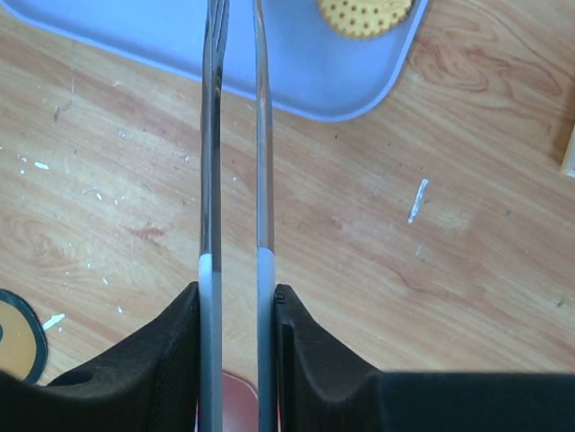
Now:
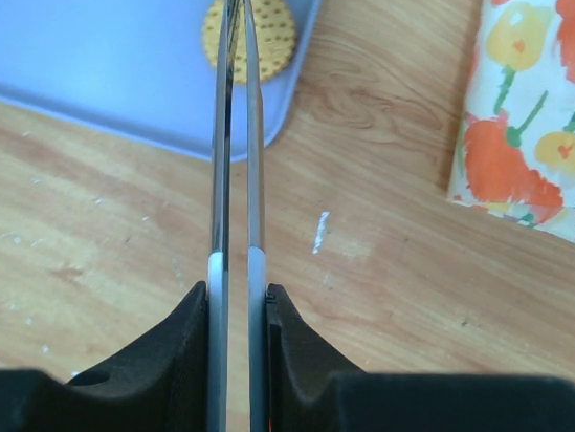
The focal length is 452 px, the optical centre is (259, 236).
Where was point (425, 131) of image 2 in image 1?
[543, 97]
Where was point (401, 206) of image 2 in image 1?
[507, 176]
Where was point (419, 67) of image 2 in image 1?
[544, 26]
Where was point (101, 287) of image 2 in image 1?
[182, 249]
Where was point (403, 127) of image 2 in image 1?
[519, 91]
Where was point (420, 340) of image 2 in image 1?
[511, 319]
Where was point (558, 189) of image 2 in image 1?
out of view
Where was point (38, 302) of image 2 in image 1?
[116, 261]
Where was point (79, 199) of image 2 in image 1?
[166, 156]
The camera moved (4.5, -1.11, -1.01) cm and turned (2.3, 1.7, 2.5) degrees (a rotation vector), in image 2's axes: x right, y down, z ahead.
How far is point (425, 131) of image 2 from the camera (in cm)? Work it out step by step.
Match in image 1: (543, 97)
Lens distortion: small
With the camera's turn undone = (543, 97) rotated by (-2.3, -1.7, -2.5) degrees = (516, 107)
Shift in x = 516 - 425 = 91 px
Pixels from centre = 516 - 259 = 257 px
Depth = (focal length * move right - pixels from centre * move ahead) / shift = (452 * 4.5 - 257 * (-1.01)) / 91 = (2034 - (-259.57)) / 91 = 2293.57 / 91 = 25.2 cm
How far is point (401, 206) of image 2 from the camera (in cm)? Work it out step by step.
Match in image 1: (507, 176)
Lens distortion: small
With the camera's turn undone = (507, 176) rotated by (-2.3, -1.7, -2.5) degrees = (486, 185)
Shift in x = 486 - 401 = 85 px
Pixels from centre = 486 - 259 = 227 px
Depth = (focal length * move right - pixels from centre * move ahead) / shift = (452 * 4.5 - 227 * (-1.01)) / 85 = (2034 - (-229.27)) / 85 = 2263.27 / 85 = 26.6 cm
